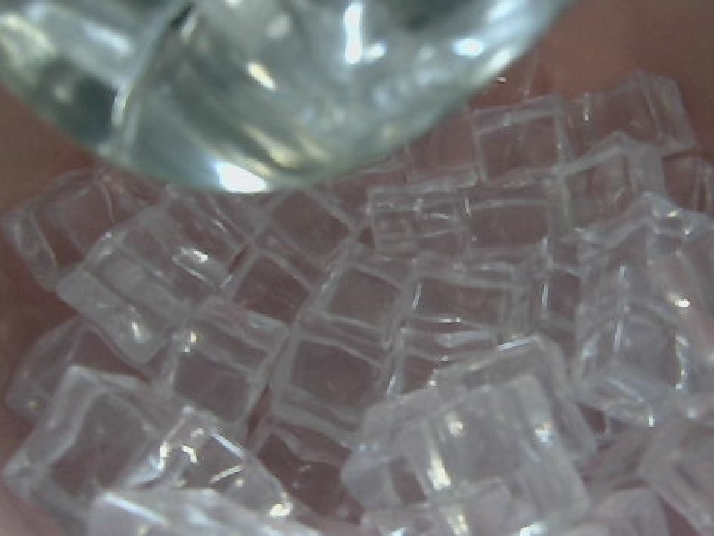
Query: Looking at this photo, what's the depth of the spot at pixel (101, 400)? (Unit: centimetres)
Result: roughly 13.0 centimetres
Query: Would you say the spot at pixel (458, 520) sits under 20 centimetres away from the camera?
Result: yes
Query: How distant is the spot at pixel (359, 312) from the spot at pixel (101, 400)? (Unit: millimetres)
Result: roughly 61 millimetres
